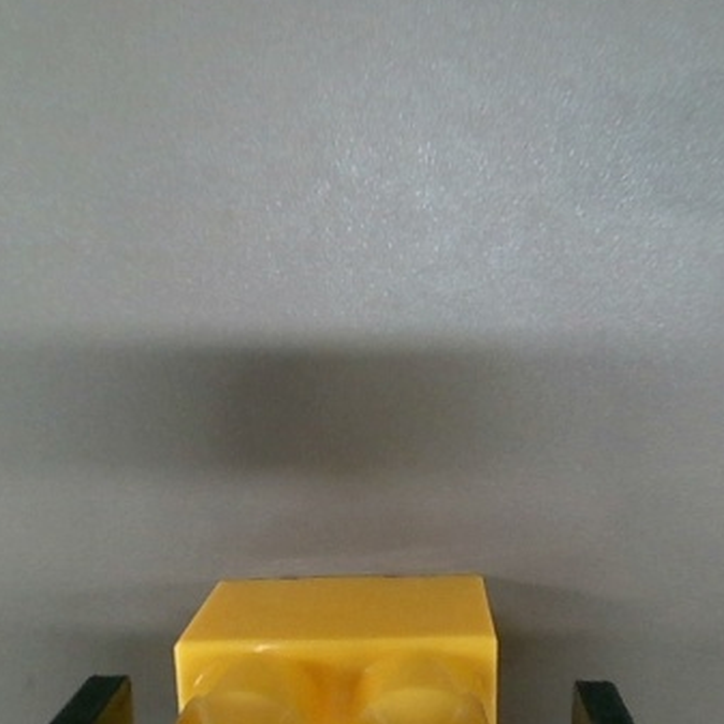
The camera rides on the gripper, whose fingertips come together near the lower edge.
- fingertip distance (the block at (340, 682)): 0.010 m.
